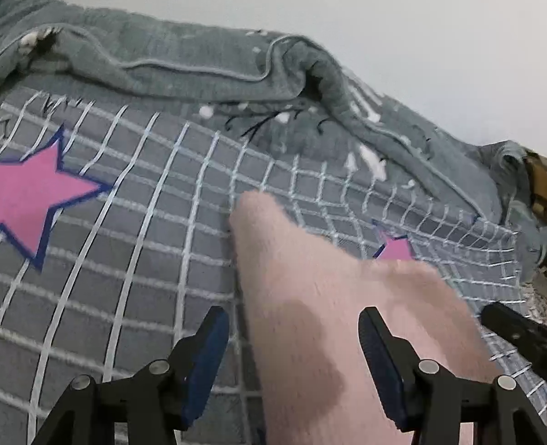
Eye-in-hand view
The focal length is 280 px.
Prompt: I want to know how far the point at <213, 4> is from the camera. (Unit: centimeters)
Response: 58.2 cm

Prompt: Camera-to-point at <302, 192> range in centimeters?
Response: 39.5 cm

Prompt: The point at <250, 350> is how far from the camera in centimeters?
Response: 18.1 cm

Prompt: Could you estimate how far the point at <247, 152> is from the camera in centimeters?
Response: 37.3 cm

Prompt: Give me the depth of the point at <486, 334>. (Unit: centimeters)
Response: 29.2 cm

